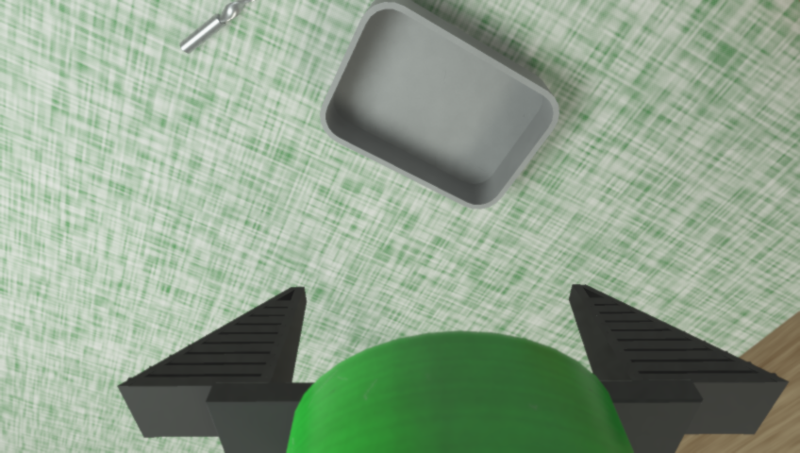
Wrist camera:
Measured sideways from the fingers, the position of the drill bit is 135 mm left.
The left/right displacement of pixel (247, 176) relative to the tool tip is 134 mm left.
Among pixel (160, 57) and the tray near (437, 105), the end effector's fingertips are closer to the tray.
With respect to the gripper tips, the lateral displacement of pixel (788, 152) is 271 mm right.
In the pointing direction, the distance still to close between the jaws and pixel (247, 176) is 225 mm.
